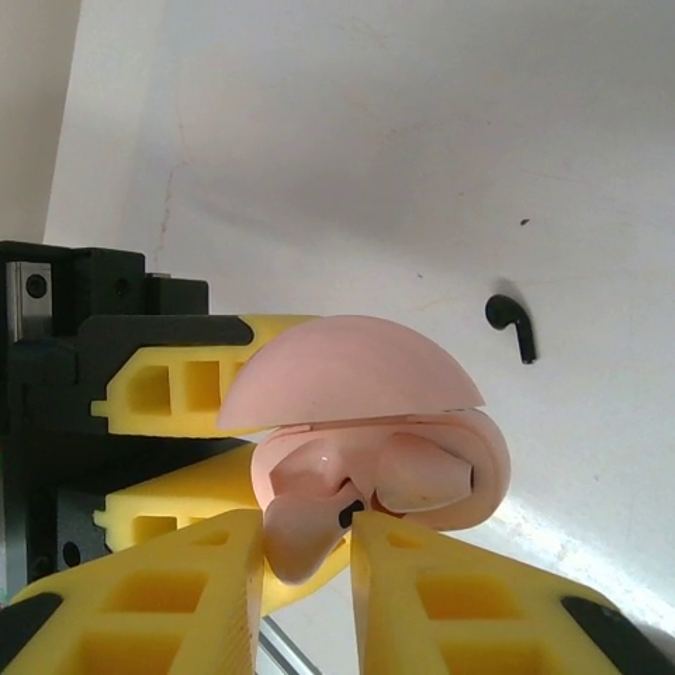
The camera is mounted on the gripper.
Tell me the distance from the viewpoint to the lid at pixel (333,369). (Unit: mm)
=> Roughly 87 millimeters
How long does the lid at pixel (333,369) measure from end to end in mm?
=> Roughly 37 millimeters
